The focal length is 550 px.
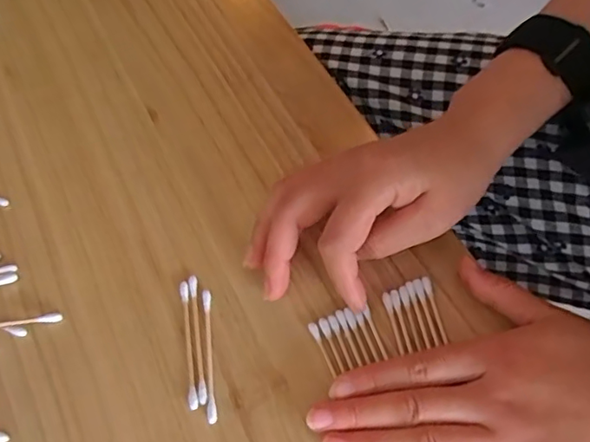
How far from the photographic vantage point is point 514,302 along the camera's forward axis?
29.0 cm

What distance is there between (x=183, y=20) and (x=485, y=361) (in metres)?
0.330

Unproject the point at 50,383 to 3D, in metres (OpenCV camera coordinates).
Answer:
(-0.130, 0.087, 0.293)

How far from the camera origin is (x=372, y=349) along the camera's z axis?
0.295 meters

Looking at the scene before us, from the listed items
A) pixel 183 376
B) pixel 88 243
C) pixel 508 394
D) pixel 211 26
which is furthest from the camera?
pixel 211 26

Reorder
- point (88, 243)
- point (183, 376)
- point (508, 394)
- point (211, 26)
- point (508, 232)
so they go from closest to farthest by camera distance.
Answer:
point (508, 394), point (183, 376), point (88, 243), point (508, 232), point (211, 26)

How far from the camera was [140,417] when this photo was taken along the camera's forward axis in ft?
0.927

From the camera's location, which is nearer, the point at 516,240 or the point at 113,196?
the point at 113,196

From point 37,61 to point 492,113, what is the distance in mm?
327

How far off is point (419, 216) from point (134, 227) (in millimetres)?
171

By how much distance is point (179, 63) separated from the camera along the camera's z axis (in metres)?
0.408

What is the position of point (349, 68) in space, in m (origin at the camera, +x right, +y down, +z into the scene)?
(0.040, -0.112, 0.404)

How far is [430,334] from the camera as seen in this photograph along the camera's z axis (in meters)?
0.299

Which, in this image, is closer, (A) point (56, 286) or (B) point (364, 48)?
(A) point (56, 286)

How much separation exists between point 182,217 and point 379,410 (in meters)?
0.162

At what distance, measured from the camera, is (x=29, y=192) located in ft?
1.157

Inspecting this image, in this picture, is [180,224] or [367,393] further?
[180,224]

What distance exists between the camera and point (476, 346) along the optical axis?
0.276 metres

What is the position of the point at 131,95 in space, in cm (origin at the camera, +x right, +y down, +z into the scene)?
(-11.6, -8.9, 39.0)

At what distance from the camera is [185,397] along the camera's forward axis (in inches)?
11.25

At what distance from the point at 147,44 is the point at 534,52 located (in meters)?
0.274

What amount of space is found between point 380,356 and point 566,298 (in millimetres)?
203

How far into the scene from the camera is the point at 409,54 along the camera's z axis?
1.314 feet
